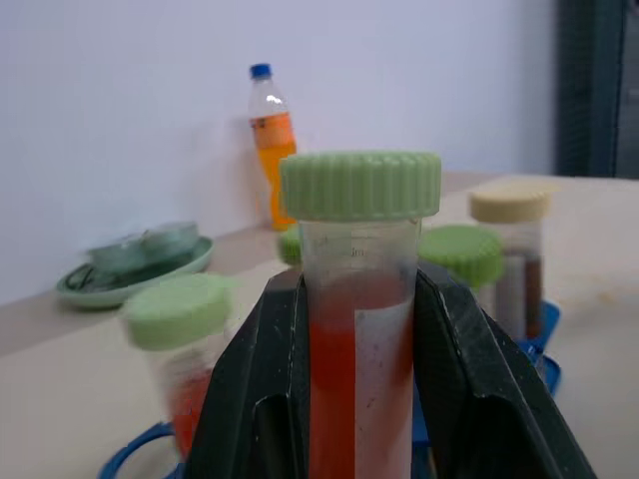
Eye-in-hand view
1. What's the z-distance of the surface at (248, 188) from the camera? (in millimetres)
672
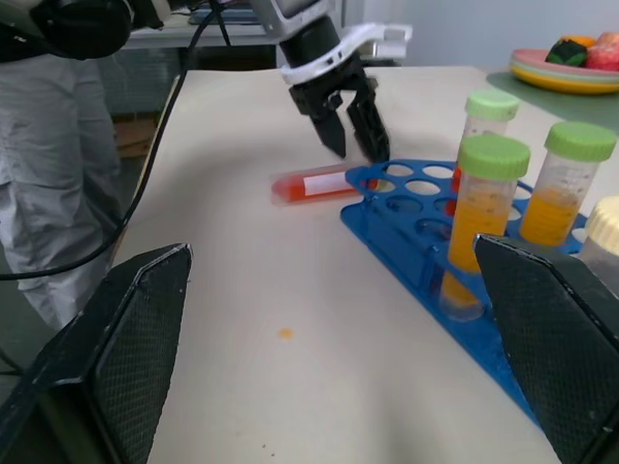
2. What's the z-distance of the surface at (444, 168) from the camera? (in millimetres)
386
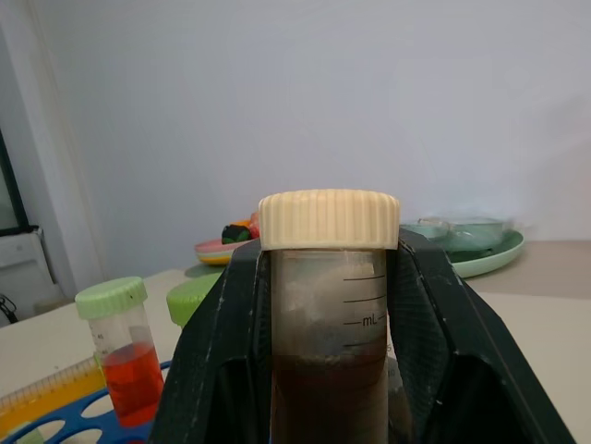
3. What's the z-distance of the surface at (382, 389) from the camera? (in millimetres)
86
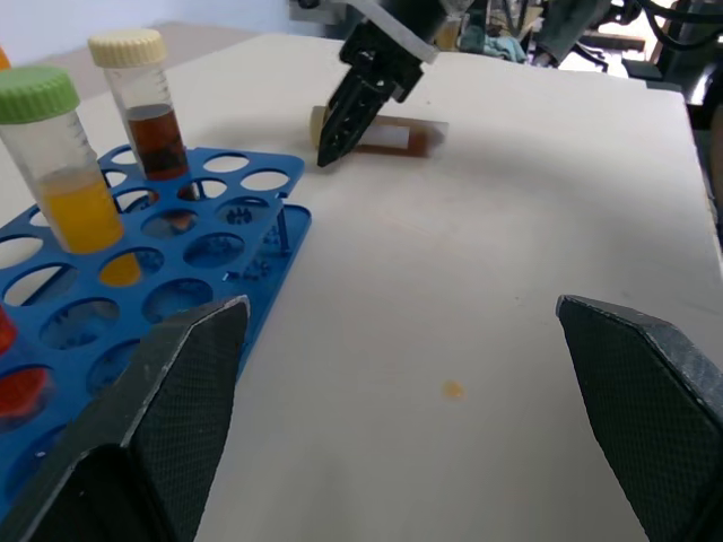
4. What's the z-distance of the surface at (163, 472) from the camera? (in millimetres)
61
